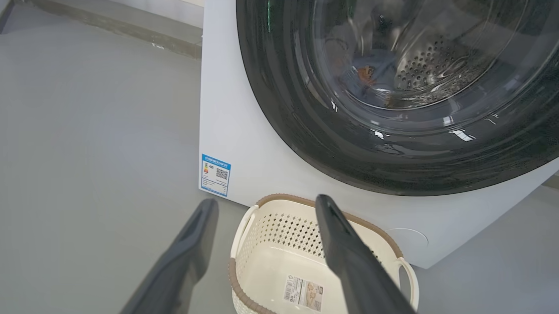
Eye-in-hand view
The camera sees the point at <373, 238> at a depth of 45.9 cm.
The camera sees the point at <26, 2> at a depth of 101.7 cm.
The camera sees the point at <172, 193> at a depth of 55.8 cm.
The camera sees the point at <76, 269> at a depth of 39.4 cm.
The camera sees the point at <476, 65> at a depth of 31.9 cm.
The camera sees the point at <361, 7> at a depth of 31.3 cm.
